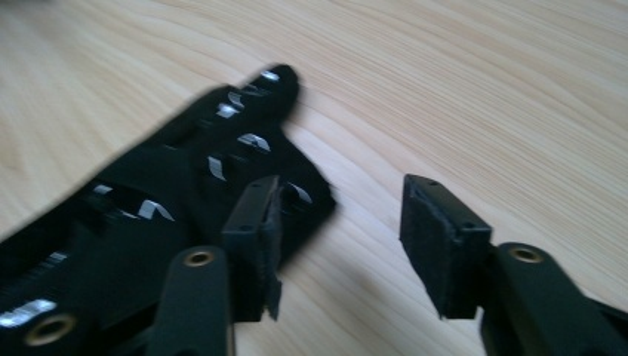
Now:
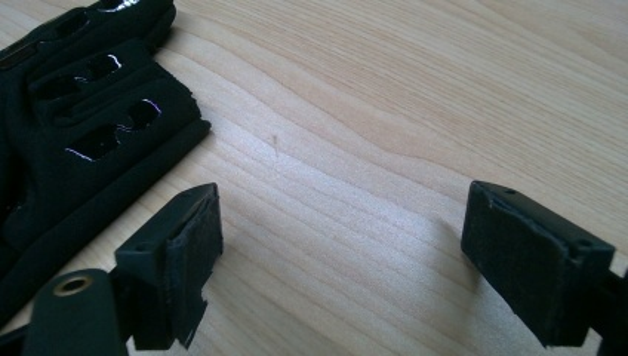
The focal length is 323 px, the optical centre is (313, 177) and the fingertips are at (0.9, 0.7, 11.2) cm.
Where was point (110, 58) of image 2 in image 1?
[260, 141]
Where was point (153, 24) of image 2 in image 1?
[288, 106]
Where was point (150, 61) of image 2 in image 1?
[291, 145]
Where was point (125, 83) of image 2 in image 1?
[272, 166]
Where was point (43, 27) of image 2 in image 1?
[200, 104]
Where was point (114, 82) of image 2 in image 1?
[264, 164]
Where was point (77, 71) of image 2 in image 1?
[234, 152]
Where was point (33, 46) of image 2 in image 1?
[194, 123]
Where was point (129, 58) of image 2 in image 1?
[274, 141]
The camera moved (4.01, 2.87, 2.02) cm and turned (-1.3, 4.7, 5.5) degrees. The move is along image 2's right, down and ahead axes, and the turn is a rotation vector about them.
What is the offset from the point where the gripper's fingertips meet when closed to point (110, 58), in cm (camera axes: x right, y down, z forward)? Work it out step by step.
Same point in image 1: (260, 141)
Lens distortion: small
Without the rotation = (260, 141) rotated by (1.3, -4.7, -5.5) degrees = (229, 140)
Shift in x = 229 - 110 = 119 px
Pixels from centre = 229 - 313 = -84 px
Depth = (focal length · move right - pixels from centre · move ahead) / shift = (323 · 4.01 - (-84) · 2.02) / 119 = (1295.23 - (-169.68)) / 119 = 1464.91 / 119 = 12.3 cm
Right of the camera = (x - centre x) · depth / focal length = (110 - 313) · 12.3 / 323 = -7.7 cm
Down from the camera = (y - centre y) · depth / focal length = (58 - 177) · 12.3 / 323 = -4.5 cm
From the fingertips = (right, down, depth) - fingertips = (-7.7, -4.5, 12.3) - (0.9, 0.7, 11.2) = (-8.6, -5.2, 1.1) cm
Between the fingers? no
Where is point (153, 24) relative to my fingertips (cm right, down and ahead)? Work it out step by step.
Same point in image 1: (288, 106)
Lens distortion: small
Without the rotation = (288, 106) rotated by (1.3, -4.7, -5.5) degrees = (254, 102)
Shift in x = 254 - 153 = 101 px
Pixels from centre = 254 - 313 = -59 px
Depth = (focal length · move right - pixels from centre · move ahead) / shift = (323 · 4.01 - (-59) · 2.02) / 101 = (1295.23 - (-119.18)) / 101 = 1414.41 / 101 = 14.0 cm
Right of the camera ≈ -7.0 cm
Down from the camera ≈ -6.8 cm
From the fingertips = (right, down, depth) - fingertips = (-7.0, -6.8, 14.0) - (0.9, 0.7, 11.2) = (-7.9, -7.5, 2.8) cm
Between the fingers? no
